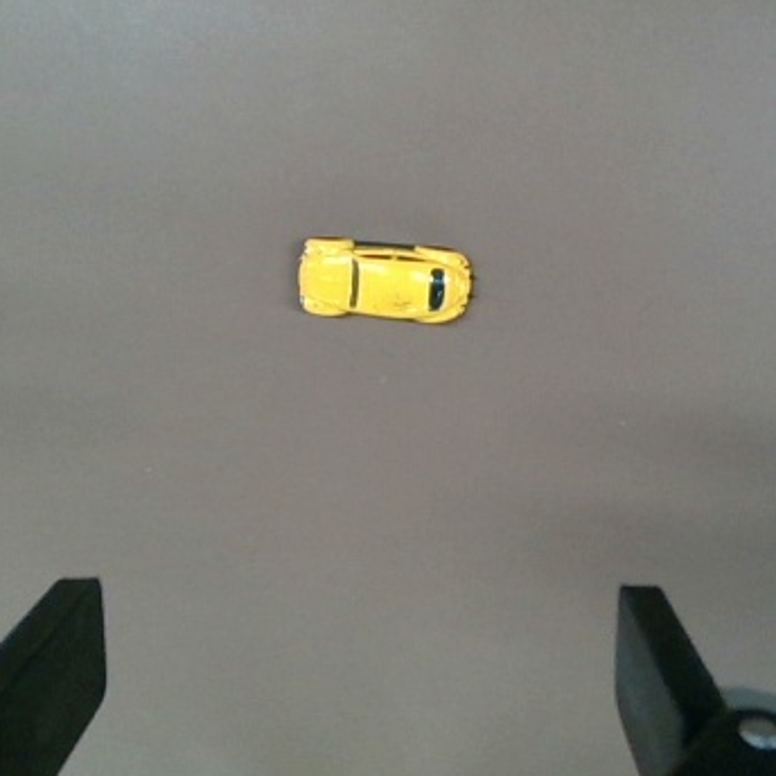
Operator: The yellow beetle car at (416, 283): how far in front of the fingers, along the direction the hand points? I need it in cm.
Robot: 36.5
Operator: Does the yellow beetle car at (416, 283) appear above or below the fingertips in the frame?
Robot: Above
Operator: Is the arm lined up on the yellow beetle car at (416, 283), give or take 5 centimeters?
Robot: Yes
